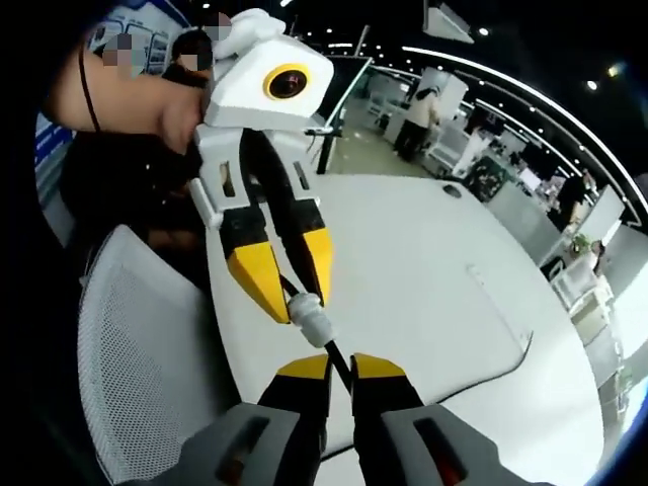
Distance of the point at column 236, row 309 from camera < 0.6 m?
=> yes
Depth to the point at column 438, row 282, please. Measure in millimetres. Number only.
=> 440
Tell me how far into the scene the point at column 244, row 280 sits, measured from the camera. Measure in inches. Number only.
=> 4.4
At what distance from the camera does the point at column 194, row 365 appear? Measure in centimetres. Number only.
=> 22.2
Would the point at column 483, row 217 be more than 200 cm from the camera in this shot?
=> no
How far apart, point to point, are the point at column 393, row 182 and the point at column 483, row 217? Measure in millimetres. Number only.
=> 485
